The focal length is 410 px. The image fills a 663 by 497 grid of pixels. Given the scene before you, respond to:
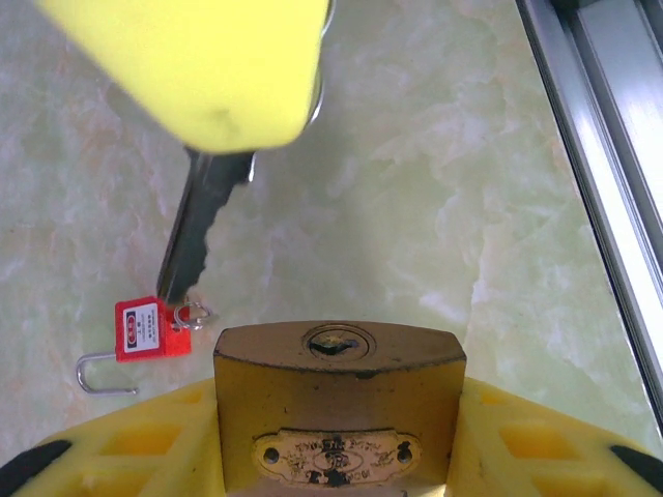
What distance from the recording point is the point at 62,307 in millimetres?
315

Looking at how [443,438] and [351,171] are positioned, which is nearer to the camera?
[443,438]

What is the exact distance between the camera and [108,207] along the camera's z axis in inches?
12.18

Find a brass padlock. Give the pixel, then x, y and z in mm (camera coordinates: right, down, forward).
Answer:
[337, 414], at (1, 30, 73)

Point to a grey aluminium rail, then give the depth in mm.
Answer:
[601, 124], 183 mm

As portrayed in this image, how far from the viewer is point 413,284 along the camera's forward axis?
0.685 ft

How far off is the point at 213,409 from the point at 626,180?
0.192 metres

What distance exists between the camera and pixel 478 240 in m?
0.199

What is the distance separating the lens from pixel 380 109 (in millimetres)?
230

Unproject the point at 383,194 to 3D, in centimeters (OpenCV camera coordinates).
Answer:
(2.8, -2.9, 22.2)

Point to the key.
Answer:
(199, 233)

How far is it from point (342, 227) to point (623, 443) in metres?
0.176

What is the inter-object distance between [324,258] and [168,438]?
16.7 centimetres

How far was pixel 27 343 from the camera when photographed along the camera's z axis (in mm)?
326

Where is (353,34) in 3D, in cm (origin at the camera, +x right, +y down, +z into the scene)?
(1.3, -12.9, 24.4)

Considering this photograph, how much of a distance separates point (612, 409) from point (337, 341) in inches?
6.01

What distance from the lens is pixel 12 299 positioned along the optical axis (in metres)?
0.341

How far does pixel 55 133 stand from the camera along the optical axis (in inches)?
13.77

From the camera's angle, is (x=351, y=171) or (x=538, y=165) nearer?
(x=538, y=165)

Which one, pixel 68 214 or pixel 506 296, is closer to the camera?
pixel 506 296
